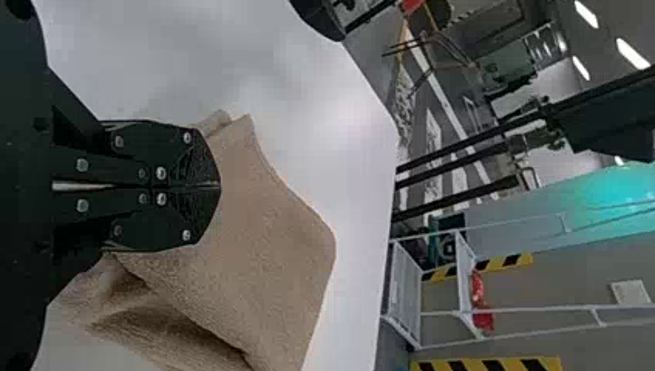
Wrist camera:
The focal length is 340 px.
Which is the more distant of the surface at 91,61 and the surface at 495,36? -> surface at 495,36
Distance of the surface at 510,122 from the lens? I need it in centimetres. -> 184
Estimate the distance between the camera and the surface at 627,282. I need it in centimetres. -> 162
